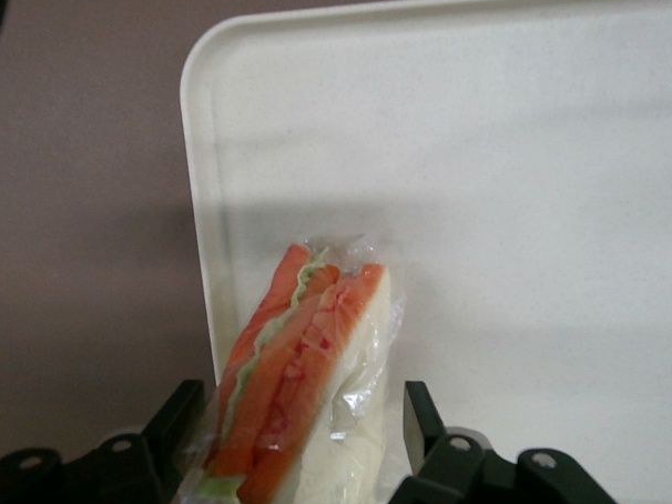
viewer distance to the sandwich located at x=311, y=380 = 6.1 inches
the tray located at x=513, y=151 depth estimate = 7.7 inches
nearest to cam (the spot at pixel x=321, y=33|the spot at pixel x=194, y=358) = the spot at pixel x=321, y=33
